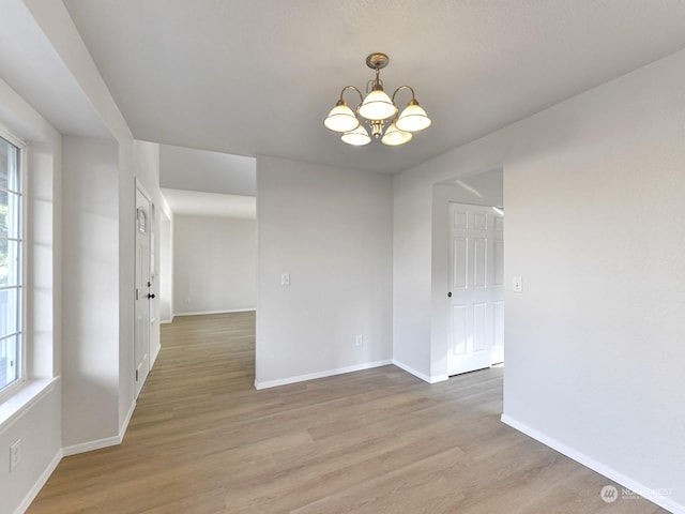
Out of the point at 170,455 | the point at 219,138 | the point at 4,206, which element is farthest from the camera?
the point at 219,138

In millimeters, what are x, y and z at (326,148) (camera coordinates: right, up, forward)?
(-152, 1067, 2910)

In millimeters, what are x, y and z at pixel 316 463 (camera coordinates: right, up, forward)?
(-173, -1360, 1957)

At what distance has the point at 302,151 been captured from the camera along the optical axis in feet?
9.78

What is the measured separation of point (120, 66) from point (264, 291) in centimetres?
205

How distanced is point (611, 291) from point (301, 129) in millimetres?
2456

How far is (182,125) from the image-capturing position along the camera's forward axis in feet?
7.94

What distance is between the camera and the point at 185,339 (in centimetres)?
500

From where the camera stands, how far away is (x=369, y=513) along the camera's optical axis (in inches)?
61.5

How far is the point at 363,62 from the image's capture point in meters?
1.64

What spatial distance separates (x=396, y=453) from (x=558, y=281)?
1648mm

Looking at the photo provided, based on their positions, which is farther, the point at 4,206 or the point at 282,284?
the point at 282,284

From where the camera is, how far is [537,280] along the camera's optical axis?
221 centimetres

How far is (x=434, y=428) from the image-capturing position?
7.73 feet

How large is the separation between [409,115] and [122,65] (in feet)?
5.36

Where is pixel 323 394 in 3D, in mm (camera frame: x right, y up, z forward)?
(-187, -1374, 2961)

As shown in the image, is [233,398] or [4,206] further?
[233,398]

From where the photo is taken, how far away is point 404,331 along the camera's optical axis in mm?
3639

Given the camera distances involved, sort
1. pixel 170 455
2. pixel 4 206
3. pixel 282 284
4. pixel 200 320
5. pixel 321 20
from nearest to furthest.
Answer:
pixel 321 20 → pixel 4 206 → pixel 170 455 → pixel 282 284 → pixel 200 320

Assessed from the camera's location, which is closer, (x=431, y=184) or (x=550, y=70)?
(x=550, y=70)

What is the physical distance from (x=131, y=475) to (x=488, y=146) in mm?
3544

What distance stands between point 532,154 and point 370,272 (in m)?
2.04

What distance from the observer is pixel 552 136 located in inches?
83.4
